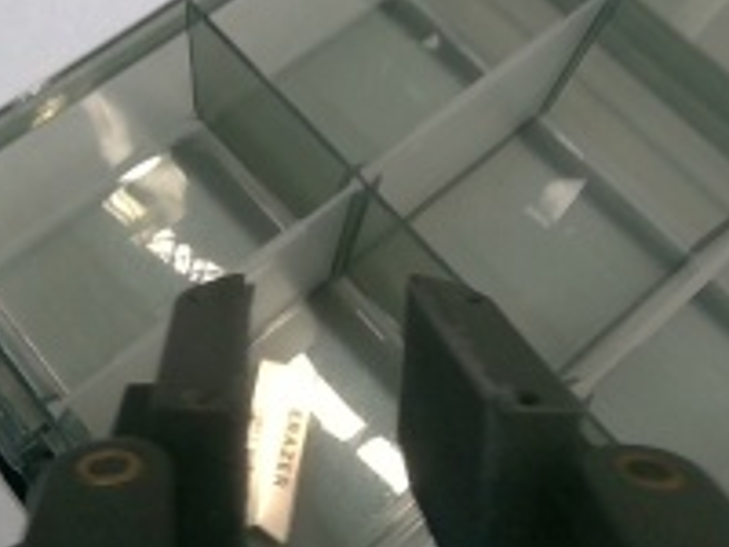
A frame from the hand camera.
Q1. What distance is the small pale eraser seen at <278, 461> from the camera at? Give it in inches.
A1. ~5.9 in

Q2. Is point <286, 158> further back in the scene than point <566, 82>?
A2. no

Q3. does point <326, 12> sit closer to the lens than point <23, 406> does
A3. no

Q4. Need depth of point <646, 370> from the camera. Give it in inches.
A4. ~6.8 in

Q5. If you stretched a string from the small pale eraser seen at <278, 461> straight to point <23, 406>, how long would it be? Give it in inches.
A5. ~2.0 in

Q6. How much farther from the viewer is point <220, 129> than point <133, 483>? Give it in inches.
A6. ~4.1 in

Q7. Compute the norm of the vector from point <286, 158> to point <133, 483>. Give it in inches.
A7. ~3.8 in

